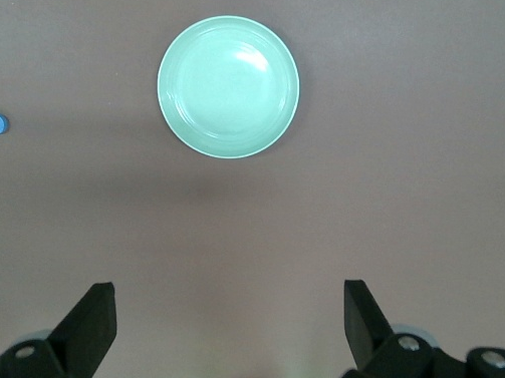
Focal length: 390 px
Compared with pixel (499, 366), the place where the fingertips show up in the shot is higher.
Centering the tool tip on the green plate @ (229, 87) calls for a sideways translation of 2 centimetres to the left.
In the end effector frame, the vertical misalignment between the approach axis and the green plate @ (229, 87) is 10 centimetres up.
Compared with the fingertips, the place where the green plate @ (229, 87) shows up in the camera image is higher.
